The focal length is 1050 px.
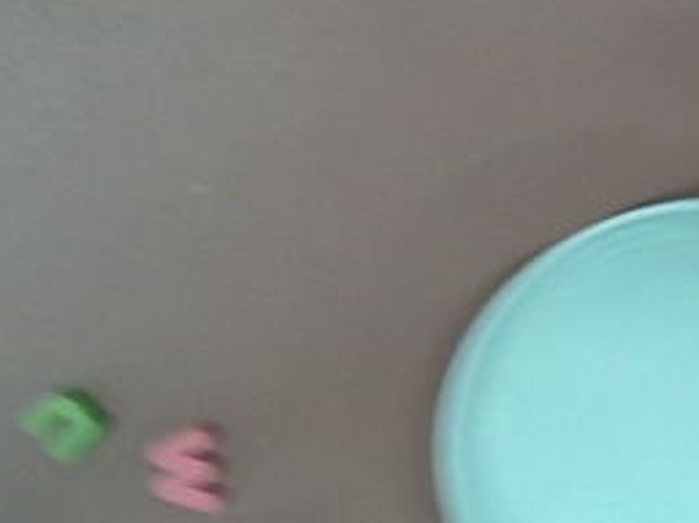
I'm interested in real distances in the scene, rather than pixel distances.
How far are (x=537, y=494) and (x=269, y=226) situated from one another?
15.3 cm

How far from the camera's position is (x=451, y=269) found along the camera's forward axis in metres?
0.412

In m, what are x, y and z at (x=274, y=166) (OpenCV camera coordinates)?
(-0.027, -0.037, 0.410)

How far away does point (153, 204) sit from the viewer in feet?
1.379

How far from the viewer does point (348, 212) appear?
0.411 m

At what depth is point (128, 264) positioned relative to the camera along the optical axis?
0.428 metres

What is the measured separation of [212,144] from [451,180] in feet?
0.301

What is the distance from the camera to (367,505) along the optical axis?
442 mm

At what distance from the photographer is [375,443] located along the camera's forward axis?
0.435 metres

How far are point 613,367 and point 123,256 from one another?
0.647 ft

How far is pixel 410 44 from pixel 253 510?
0.663ft

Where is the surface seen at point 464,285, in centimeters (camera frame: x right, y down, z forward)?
(4.6, 0.9, 41.3)

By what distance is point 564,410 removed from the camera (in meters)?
0.416

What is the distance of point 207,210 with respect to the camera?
0.418 meters

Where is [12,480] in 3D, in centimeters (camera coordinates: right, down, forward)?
(-13.5, 8.9, 45.8)

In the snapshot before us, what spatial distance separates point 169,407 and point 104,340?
0.037m

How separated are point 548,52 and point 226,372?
0.180 meters

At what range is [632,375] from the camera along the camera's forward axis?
1.344ft
